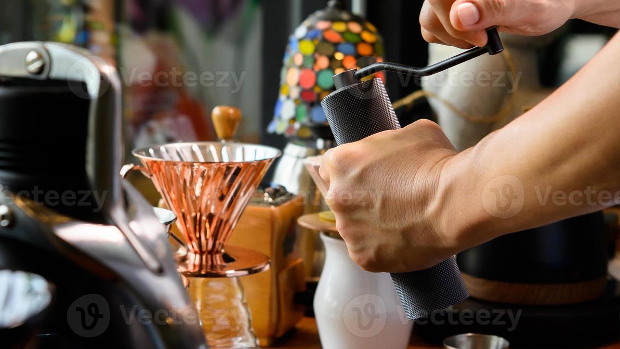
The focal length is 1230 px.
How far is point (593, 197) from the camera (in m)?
0.757
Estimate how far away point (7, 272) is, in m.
0.711
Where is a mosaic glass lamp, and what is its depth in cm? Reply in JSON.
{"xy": [320, 64], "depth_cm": 134.5}
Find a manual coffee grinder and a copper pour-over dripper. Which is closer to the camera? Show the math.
Manual coffee grinder: pixel (380, 116), depth ≈ 88.2 cm
Copper pour-over dripper: pixel (209, 199), depth ≈ 102.2 cm
Depths: 88.2 < 102.2
Closer to the camera: manual coffee grinder
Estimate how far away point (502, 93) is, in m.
1.446
